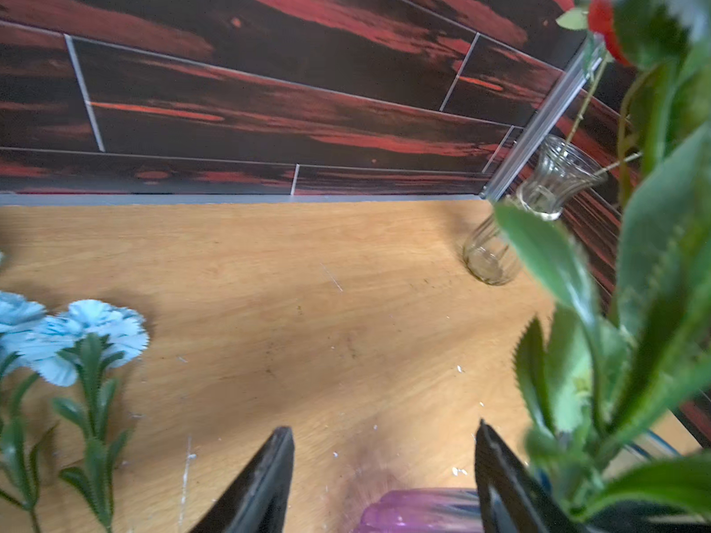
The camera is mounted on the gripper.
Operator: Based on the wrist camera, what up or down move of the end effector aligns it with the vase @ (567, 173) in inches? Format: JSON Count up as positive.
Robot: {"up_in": 0.6}
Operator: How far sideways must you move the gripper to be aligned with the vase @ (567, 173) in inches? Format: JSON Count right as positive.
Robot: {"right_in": 10.1}
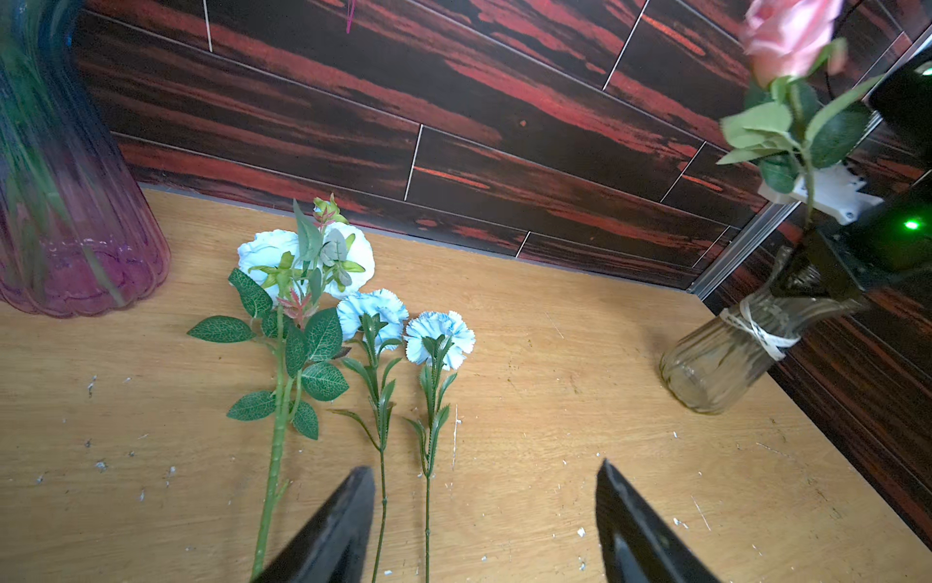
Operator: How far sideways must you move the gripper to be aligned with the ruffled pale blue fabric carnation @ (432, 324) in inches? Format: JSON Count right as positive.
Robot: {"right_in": -1.8}
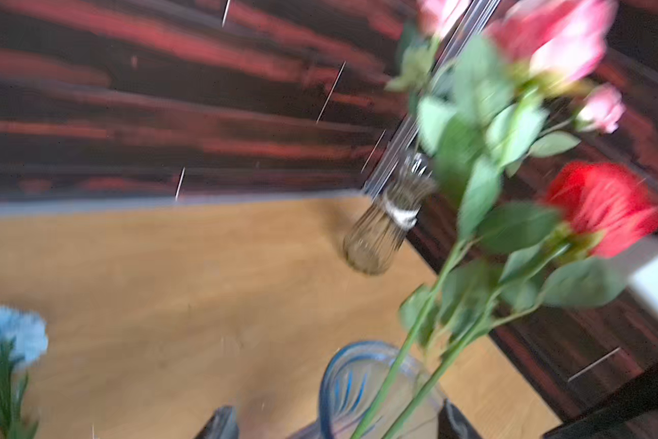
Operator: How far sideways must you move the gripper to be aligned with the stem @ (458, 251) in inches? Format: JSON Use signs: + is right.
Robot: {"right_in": 3.4}
